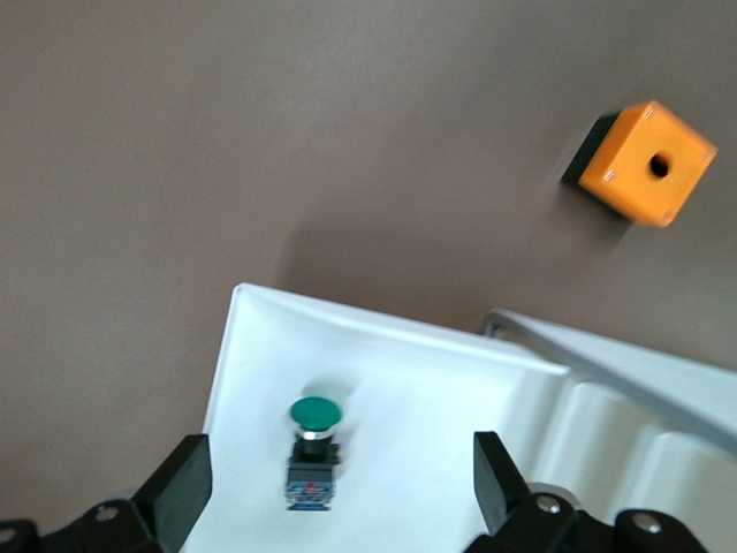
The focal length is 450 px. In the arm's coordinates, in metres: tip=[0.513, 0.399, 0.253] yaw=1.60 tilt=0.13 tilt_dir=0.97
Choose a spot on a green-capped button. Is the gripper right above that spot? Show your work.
Green-capped button: at (316, 414)
Where the gripper would land: (327, 291)
Error right in the picture ≈ -0.012 m
Error up in the picture ≈ -0.070 m
Picture right, in the arm's axes = (cos(yaw), sin(yaw)) = (cos(1.60), sin(1.60)) = (-0.029, 1.000)
Picture up, in the arm's axes = (-sin(yaw), cos(yaw)) = (-1.000, -0.029)
Move = error right × picture right + error up × picture up = -0.012 × (-0.029, 1.000) + (-0.070) × (-1.000, -0.029) = (0.070, -0.010) m
New position = tip + move = (0.513, 0.399) + (0.070, -0.010) = (0.583, 0.389) m
Length of the move = √(0.070² + (-0.010)²) = 0.071 m
Lined up (within 0.02 m)? 0.071 ≥ 0.02, so no
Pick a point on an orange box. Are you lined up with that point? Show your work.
Orange box: at (648, 164)
Where the gripper would land: (327, 291)
Error right in the picture ≈ 0.269 m
Error up in the picture ≈ 0.110 m
Picture right, in the arm's axes = (cos(yaw), sin(yaw)) = (cos(1.60), sin(1.60)) = (-0.029, 1.000)
Picture up, in the arm's axes = (-sin(yaw), cos(yaw)) = (-1.000, -0.029)
Move = error right × picture right + error up × picture up = 0.269 × (-0.029, 1.000) + 0.110 × (-1.000, -0.029) = (-0.118, 0.266) m
New position = tip + move = (0.513, 0.399) + (-0.118, 0.266) = (0.395, 0.665) m
Length of the move = √((-0.118)² + 0.266²) = 0.291 m
Lined up (within 0.02 m)? 0.291 ≥ 0.02, so no
